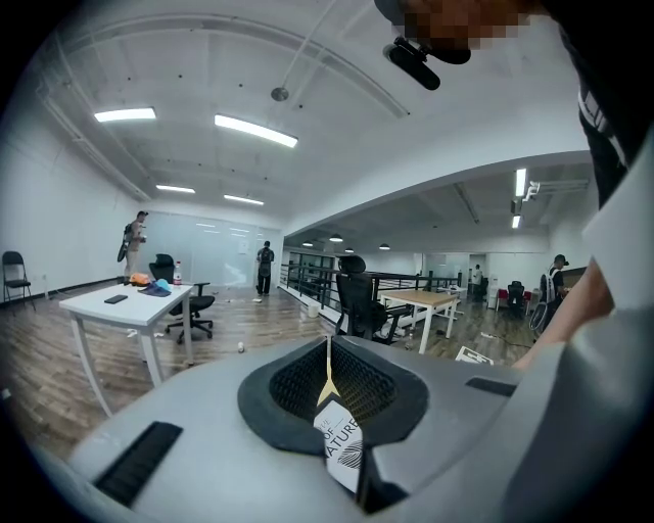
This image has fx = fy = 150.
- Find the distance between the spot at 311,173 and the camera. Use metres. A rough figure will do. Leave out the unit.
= 4.1
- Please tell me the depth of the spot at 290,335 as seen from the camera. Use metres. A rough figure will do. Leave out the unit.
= 2.1
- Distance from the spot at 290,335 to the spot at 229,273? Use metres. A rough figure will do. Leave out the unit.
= 4.2
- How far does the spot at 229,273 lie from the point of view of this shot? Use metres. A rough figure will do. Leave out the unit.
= 5.0
